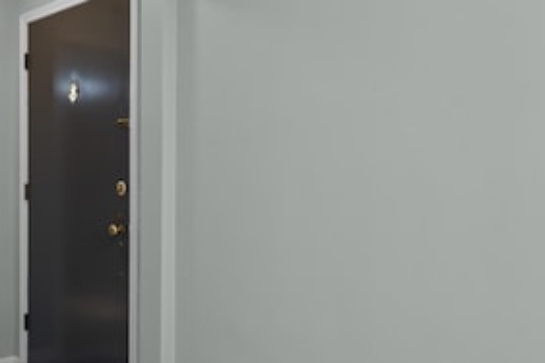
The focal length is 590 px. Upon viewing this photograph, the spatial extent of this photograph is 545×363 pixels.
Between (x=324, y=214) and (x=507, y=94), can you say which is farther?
(x=324, y=214)

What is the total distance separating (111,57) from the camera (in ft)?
9.62

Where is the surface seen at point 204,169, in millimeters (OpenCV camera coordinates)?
(-309, -50, 2577)

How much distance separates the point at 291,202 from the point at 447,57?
0.73m

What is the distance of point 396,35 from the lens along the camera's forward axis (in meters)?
2.08

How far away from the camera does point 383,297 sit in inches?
82.5

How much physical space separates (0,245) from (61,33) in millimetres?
1356

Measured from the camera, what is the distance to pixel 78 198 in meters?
3.12

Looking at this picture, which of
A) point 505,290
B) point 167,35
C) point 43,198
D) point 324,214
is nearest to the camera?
point 505,290

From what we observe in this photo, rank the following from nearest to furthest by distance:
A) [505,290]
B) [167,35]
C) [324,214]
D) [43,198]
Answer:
[505,290]
[324,214]
[167,35]
[43,198]

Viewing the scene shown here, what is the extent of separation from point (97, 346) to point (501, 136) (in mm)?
2190

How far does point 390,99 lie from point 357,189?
321 millimetres

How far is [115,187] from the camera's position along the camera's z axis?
2.94m

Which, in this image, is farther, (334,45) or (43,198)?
(43,198)

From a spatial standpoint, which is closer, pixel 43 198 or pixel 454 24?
pixel 454 24

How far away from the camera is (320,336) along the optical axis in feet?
7.32

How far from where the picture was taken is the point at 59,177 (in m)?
3.23

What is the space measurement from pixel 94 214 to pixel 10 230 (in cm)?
82

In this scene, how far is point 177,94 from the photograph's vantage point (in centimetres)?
268

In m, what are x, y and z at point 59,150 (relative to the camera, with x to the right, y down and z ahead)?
(-1.23, -0.18, 3.23)

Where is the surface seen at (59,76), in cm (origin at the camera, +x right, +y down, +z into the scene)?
(-123, -61, 323)

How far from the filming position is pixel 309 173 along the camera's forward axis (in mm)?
2264

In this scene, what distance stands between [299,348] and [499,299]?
2.44 ft
